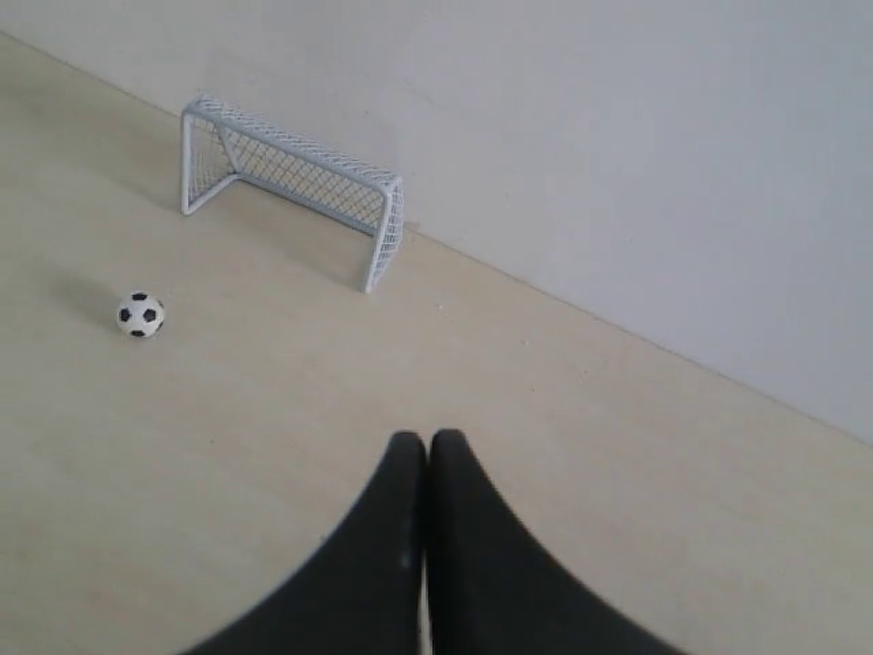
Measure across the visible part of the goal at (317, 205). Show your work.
Actual size ≈ 22.2 cm
Endpoints: (182, 148), (400, 241)
Apparent size = √((400 − 182)² + (241 − 148)²) = 237 px
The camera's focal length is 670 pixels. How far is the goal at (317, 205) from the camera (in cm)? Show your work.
Depth = focal length × actual size / apparent size = 670 × 22.2 / 237 = 62.8 cm
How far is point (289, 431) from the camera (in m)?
0.53
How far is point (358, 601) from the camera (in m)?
0.07
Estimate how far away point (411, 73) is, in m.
0.64
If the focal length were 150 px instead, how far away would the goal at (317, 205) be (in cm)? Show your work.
Depth = focal length × actual size / apparent size = 150 × 22.2 / 237 = 14.1 cm
